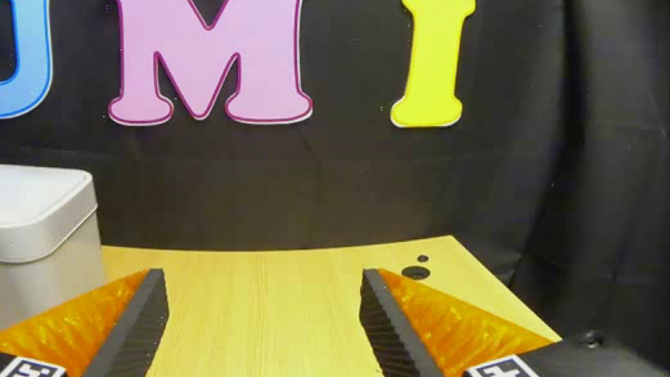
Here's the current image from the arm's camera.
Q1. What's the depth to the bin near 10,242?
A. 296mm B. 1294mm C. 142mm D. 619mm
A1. A

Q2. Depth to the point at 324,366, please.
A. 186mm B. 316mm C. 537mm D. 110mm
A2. C

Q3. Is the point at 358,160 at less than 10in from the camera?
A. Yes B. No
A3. B

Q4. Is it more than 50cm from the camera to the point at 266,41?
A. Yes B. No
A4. A

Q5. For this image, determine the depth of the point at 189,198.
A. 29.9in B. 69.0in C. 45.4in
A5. A

